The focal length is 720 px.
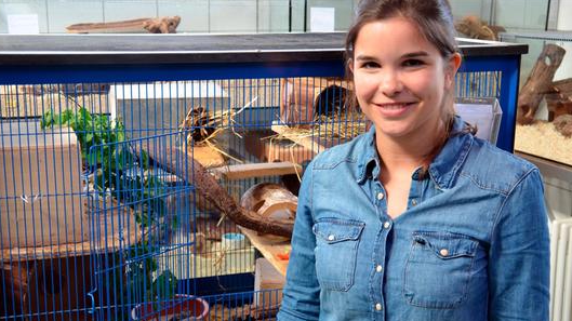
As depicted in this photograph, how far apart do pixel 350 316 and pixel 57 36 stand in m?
1.59

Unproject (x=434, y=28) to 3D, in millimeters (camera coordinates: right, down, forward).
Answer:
(224, -200, 1104)

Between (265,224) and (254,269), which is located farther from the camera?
(254,269)

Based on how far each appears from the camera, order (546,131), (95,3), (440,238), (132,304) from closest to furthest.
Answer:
(440,238) < (132,304) < (546,131) < (95,3)

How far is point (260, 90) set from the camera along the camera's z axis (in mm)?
2289

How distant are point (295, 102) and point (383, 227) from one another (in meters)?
1.12

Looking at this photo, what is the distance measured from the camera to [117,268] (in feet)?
6.59

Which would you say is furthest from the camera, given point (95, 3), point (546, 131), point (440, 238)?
point (95, 3)

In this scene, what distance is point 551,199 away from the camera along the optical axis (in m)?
3.03

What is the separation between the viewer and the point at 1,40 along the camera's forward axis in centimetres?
205

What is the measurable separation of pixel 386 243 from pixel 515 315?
0.21m

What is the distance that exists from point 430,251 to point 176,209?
3.41ft

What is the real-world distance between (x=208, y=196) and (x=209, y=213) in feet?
0.89

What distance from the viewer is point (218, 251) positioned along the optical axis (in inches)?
103

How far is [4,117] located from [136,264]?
0.56 m

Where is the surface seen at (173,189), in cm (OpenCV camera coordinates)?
(-30, 8, 193)

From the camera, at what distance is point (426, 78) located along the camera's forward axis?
1097 mm

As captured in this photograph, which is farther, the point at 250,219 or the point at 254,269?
the point at 254,269

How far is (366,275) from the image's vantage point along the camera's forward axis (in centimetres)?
111

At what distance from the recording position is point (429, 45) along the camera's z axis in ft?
3.62

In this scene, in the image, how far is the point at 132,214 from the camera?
1.95 metres

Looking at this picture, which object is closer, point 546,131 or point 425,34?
point 425,34

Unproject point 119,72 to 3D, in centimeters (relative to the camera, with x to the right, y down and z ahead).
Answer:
(-39, -20, 167)
